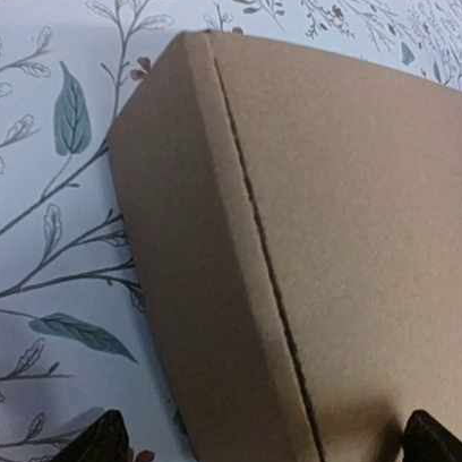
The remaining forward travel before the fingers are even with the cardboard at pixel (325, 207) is 2.2 cm.
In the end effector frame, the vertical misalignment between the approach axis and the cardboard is 5.5 cm up.
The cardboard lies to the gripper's right.
